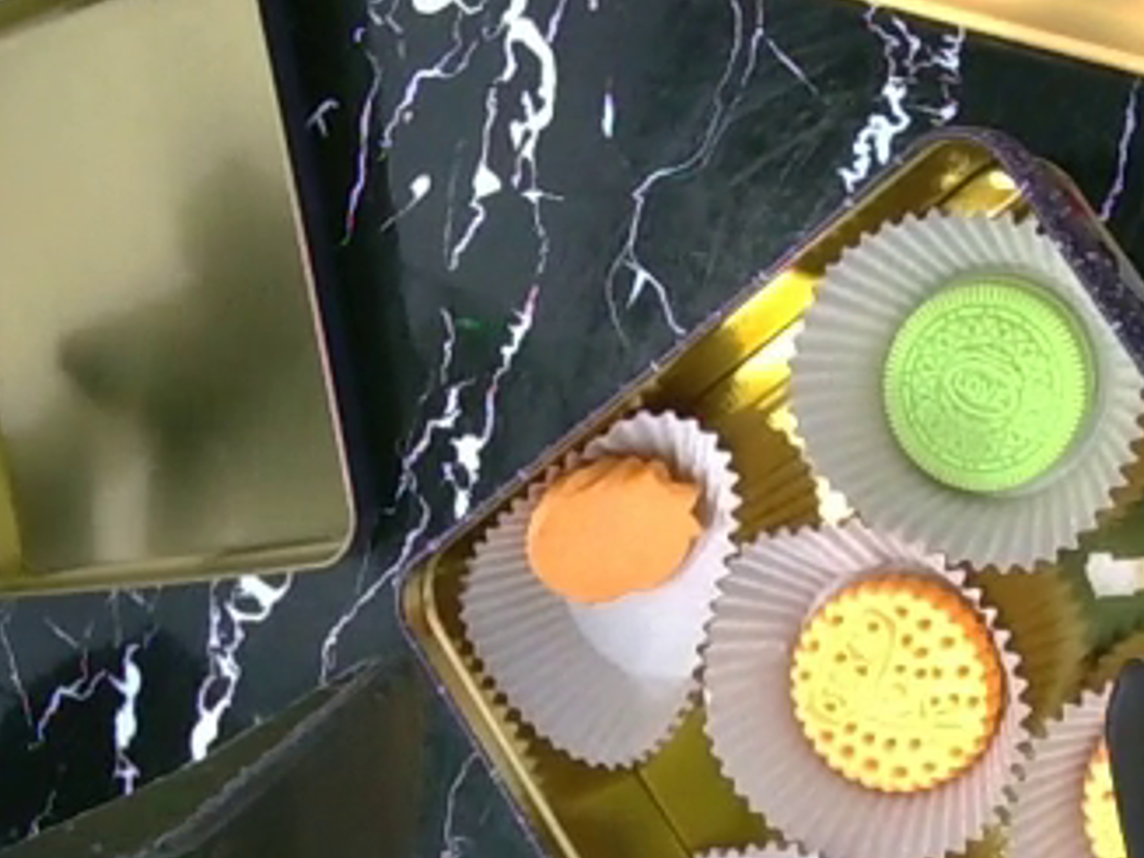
Toward which side of the frame must the orange cookie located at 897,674 be moved to get to the gold tin located at 82,173? Say left or right.
Left
Given a 2 centimetres finger opening, is the orange cookie narrow enough? True or false?
False
In the image, is the gold tin located at 82,173 up or down from the orange cookie?
Up
